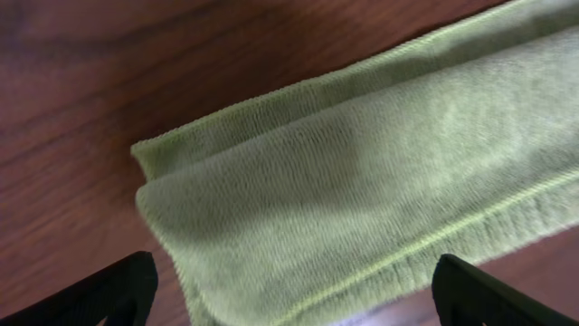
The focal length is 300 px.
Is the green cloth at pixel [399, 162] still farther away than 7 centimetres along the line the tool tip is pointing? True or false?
False

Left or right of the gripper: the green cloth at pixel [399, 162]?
Right

